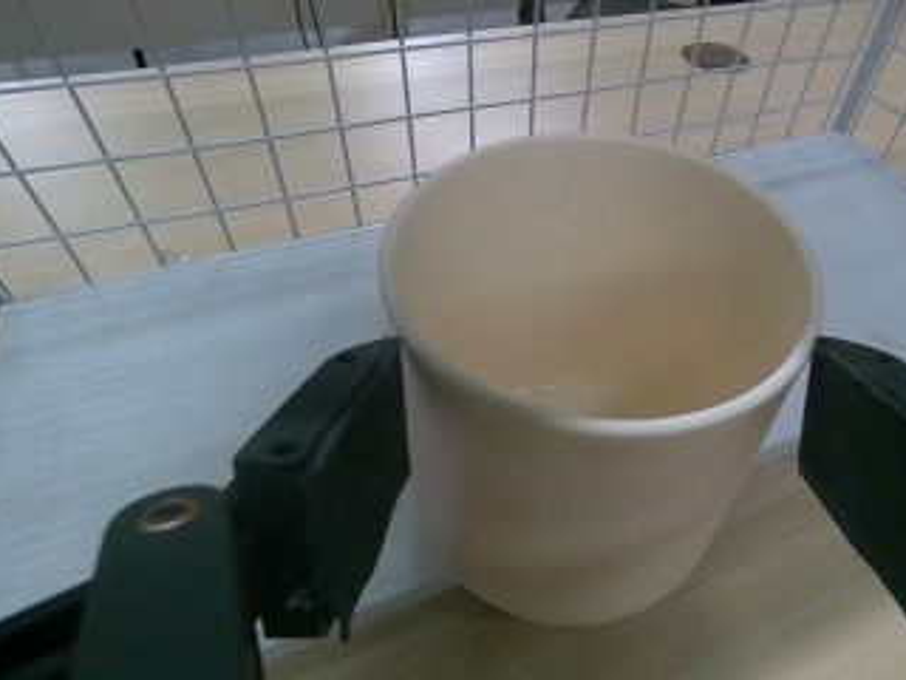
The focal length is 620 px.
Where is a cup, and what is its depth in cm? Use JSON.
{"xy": [598, 276], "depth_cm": 18.0}
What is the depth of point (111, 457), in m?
0.180
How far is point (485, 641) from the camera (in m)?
0.166
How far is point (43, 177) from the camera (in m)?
0.289
